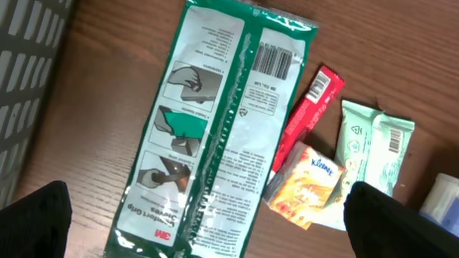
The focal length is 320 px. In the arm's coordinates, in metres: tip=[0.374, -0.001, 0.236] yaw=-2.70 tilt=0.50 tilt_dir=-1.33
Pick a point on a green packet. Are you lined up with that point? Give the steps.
Green packet: at (185, 214)
Where the gripper would land: (181, 126)
Offset right in the picture ≈ 0.006 m
Offset up in the picture ≈ -0.088 m
Picture right, in the arm's axes = (cos(yaw), sin(yaw)) = (cos(-2.70), sin(-2.70)) = (-0.904, -0.427)
Picture up, in the arm's axes = (-sin(yaw), cos(yaw)) = (0.427, -0.904)
Move = offset right × picture right + offset up × picture up = 0.006 × (-0.904, -0.427) + (-0.088) × (0.427, -0.904) = (-0.043, 0.077) m
New position = tip + move = (0.374, -0.001) + (-0.043, 0.077) = (0.331, 0.076) m
Distance to move = √((-0.043)² + 0.077²) = 0.088 m
Lined up (within 0.02 m)? 0.088 ≥ 0.02, so no
